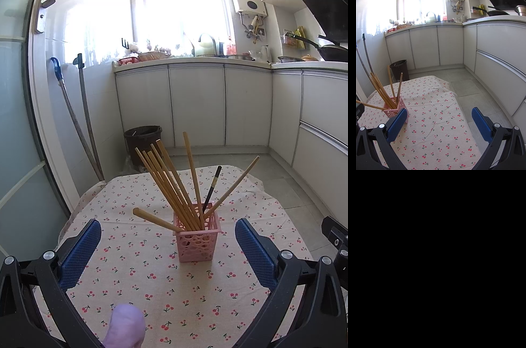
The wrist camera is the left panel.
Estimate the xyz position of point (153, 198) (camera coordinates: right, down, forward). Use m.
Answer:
(-0.060, 0.073, 0.474)

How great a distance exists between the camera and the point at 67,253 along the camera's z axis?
6.7 cm

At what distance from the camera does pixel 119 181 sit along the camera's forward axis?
23.14 inches

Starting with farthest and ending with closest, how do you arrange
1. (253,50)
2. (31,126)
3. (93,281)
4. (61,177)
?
(253,50)
(61,177)
(31,126)
(93,281)

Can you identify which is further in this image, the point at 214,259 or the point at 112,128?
the point at 112,128

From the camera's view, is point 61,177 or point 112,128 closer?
point 61,177

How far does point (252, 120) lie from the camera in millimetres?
1145

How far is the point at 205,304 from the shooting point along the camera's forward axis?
21.4cm

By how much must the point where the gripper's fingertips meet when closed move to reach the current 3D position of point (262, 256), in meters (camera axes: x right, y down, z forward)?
(0.051, 0.008, -0.059)

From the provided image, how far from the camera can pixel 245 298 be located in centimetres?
20.8

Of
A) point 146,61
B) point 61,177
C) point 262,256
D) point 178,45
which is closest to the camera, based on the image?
point 262,256

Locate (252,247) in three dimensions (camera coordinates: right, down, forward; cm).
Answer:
(4.7, 4.4, 8.3)

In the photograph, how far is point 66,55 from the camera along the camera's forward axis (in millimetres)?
467

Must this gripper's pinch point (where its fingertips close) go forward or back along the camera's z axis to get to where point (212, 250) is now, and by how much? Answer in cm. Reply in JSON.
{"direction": "forward", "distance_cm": 14.4}

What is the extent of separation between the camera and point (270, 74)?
0.94 meters

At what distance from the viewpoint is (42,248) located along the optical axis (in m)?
0.30

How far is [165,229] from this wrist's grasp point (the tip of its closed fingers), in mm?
266

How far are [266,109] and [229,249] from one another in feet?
3.91

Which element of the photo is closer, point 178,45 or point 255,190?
point 255,190

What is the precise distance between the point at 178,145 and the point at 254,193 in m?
0.91

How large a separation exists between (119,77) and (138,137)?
0.53 metres

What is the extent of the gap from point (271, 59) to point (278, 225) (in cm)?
169.0

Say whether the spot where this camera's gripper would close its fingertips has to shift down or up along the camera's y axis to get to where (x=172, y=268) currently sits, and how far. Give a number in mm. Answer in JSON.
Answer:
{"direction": "down", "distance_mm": 150}

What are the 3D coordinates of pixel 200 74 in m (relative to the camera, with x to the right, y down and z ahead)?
(0.188, -0.699, 1.003)

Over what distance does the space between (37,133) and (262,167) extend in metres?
1.29

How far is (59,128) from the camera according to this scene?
50.7cm

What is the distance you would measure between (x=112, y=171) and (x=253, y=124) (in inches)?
43.51
